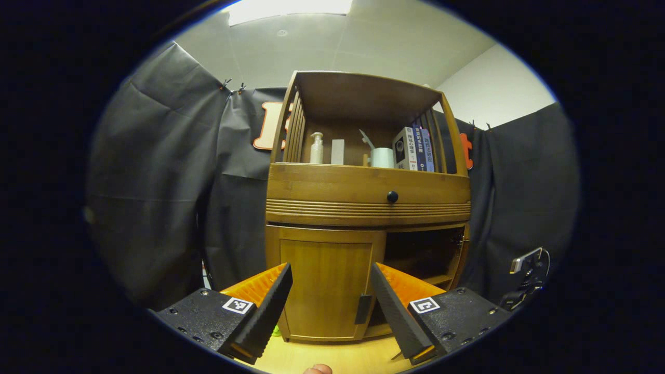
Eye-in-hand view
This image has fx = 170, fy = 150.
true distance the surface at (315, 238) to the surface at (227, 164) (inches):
23.6
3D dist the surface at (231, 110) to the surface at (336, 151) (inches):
25.2
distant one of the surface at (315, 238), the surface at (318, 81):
surface at (318, 81)
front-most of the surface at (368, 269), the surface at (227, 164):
surface at (368, 269)
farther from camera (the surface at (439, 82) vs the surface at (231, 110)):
surface at (439, 82)
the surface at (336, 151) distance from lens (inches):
25.1
